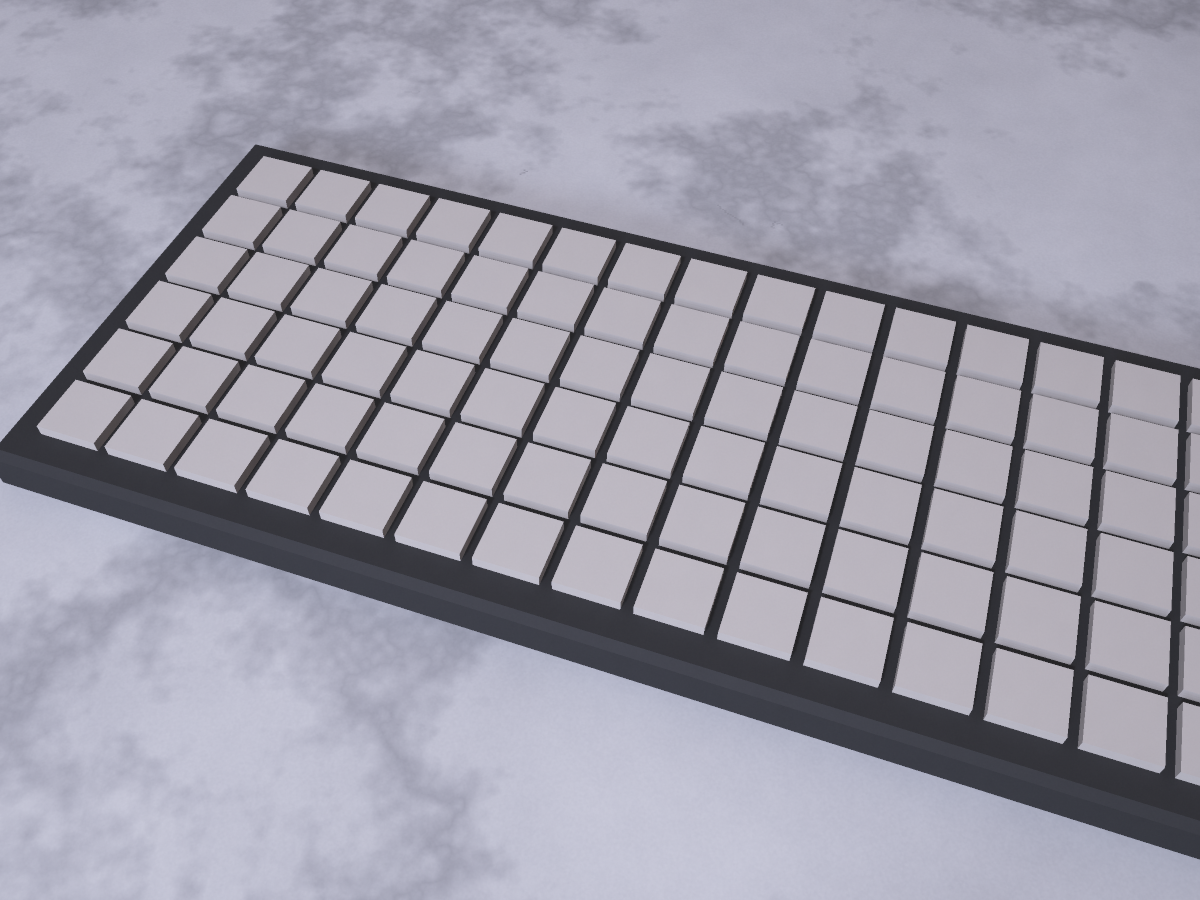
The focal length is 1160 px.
Estimate the distance that separates the keyboard seen at [671, 475] and pixel [875, 490]. Report lengths in centimetres. Use a full sentence.
Measured point to point, the keyboard seen at [671, 475] and pixel [875, 490] are 4.8 centimetres apart.
Determine whether the keyboard seen at [671, 475] is located at a distance greater than 40 centimetres from the camera. Write 1 for yes and 0 for no.
0
Pixel [462, 482] is how far from the camera (centimetres)? Use a full sentence.
Pixel [462, 482] is at a depth of 27.2 centimetres.
Let me know the depth of pixel [1157, 838]. Report lengths in centimetres. Use a full sentence.
Measured from the camera, pixel [1157, 838] is 23.3 centimetres away.
how far away is pixel [860, 531] from the camera in this shot
Report lengths in centimetres. Use a full sentence.
The estimated depth of pixel [860, 531] from the camera is 26.7 centimetres.
